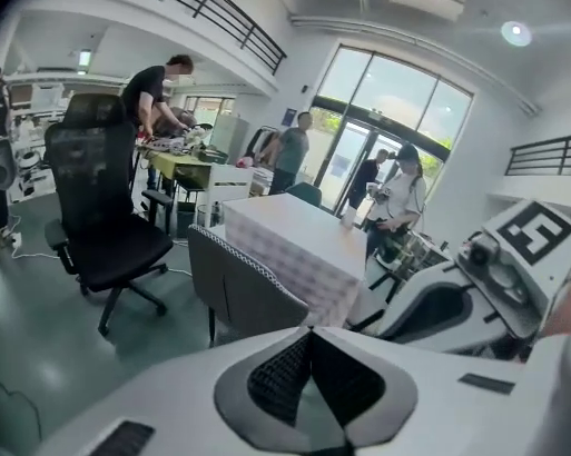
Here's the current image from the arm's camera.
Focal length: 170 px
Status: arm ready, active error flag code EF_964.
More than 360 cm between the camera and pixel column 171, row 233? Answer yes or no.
no

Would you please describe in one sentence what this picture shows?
A wide-angle view of a bright indoor workspace with several people, chairs, a table covered with a checked cloth, and large windows, with robotic equipment in the foreground.

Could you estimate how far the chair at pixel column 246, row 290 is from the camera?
40 cm

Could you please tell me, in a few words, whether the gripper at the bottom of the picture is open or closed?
It looks closed, with tips touching.

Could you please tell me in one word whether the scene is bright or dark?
Bright

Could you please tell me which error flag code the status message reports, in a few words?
EF_964

